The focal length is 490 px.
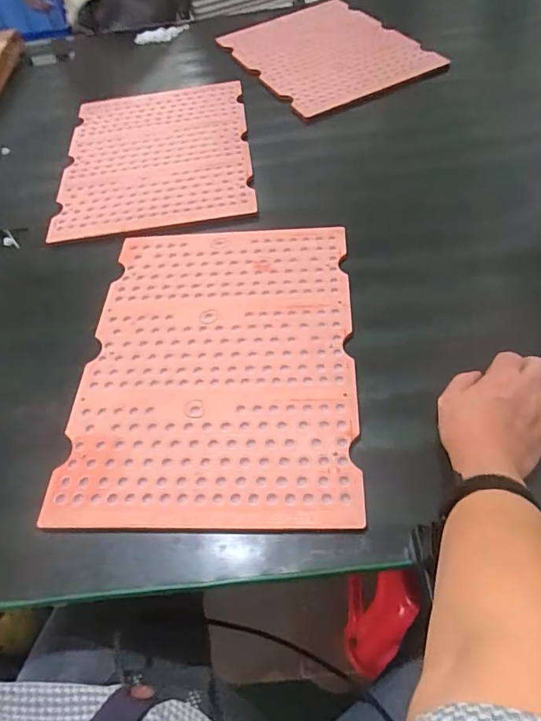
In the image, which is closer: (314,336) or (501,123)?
(314,336)

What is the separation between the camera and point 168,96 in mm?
895

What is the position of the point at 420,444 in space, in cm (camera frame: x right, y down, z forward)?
(14.2, 8.0, 46.7)

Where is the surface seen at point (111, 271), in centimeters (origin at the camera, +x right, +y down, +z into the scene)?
(-20.7, -11.6, 64.5)

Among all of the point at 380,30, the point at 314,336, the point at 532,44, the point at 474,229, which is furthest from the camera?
the point at 380,30

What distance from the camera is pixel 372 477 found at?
0.457 m

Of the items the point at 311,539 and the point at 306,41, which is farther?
the point at 306,41

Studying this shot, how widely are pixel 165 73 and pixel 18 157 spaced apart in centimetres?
45.0

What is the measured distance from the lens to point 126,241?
2.194 feet

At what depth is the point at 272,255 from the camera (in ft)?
2.071

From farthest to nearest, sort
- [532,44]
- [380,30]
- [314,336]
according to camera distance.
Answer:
1. [380,30]
2. [532,44]
3. [314,336]

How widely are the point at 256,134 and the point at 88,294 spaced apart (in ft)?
1.394

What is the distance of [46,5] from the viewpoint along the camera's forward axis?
1.210 metres

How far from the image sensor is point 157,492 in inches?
18.27

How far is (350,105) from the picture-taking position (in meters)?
0.845

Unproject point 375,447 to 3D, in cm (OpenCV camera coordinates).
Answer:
(10.2, 8.4, 47.8)

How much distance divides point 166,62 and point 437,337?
962 mm

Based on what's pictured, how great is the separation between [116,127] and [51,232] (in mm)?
272

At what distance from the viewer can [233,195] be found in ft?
2.335

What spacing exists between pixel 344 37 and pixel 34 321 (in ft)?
2.832

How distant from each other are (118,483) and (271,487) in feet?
0.477

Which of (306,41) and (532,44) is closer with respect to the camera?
(532,44)

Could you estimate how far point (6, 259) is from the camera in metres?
0.689
